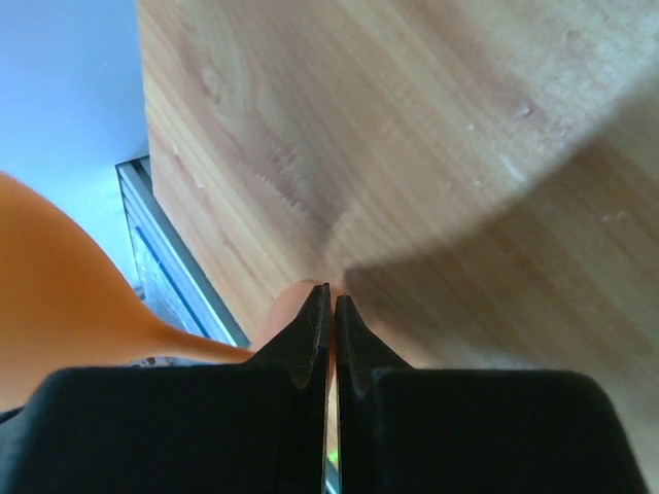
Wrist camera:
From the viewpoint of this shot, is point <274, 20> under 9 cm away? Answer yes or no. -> no
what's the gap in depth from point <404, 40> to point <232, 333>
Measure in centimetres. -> 23.4
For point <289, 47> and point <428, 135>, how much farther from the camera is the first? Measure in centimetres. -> 2.4
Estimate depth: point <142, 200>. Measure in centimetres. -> 35.8
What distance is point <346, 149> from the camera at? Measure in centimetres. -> 11.9
